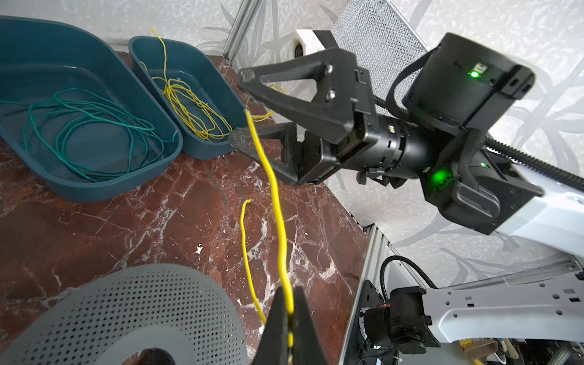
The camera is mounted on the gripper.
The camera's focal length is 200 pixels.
deeper of pixel x=481, y=224 and the smaller blue bin at x=203, y=151: smaller blue bin at x=203, y=151
pixel x=107, y=187 observed depth (mm): 242
pixel x=452, y=316 camera range (mm): 319
range to the larger bin at x=94, y=191 (mm): 244
measured depth of pixel x=198, y=124 (mm): 440
